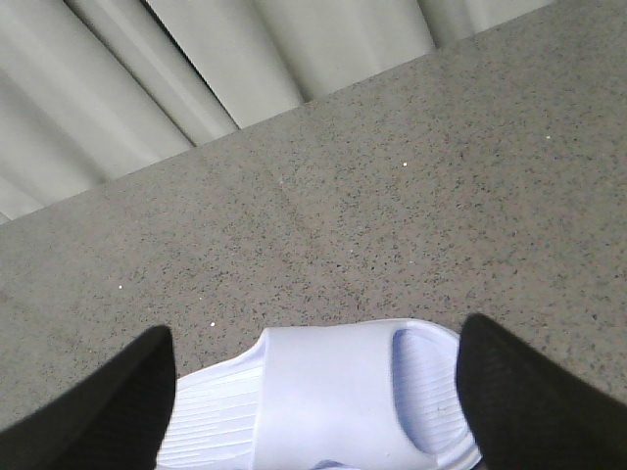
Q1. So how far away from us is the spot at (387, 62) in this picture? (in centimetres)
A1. The estimated depth of the spot at (387, 62) from the camera is 56.0 cm.

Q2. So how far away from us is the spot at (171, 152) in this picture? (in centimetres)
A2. The estimated depth of the spot at (171, 152) from the camera is 67.0 cm.

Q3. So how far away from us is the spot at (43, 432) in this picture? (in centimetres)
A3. The estimated depth of the spot at (43, 432) from the camera is 7.2 cm.

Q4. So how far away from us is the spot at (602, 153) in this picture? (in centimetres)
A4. The estimated depth of the spot at (602, 153) from the camera is 34.7 cm.

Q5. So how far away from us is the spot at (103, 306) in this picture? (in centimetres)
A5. The estimated depth of the spot at (103, 306) from the camera is 51.0 cm.

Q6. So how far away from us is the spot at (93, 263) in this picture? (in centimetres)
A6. The estimated depth of the spot at (93, 263) from the camera is 57.8 cm.

